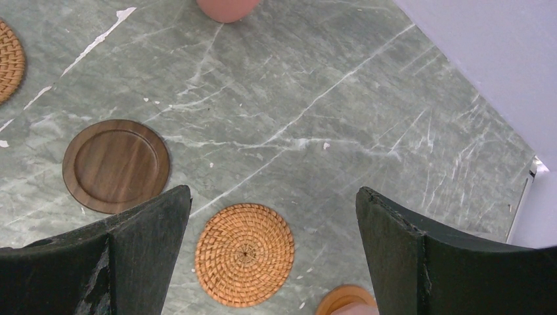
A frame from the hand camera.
How far apart are the jaw tips and the orange coaster at (244,252)? Report lengths in cm.

The orange coaster at (244,252) is 17.8 centimetres away.

tool tip to the dark brown coaster at (117,160), distance please
Report lengths in cm.

Something like 19.4 centimetres.

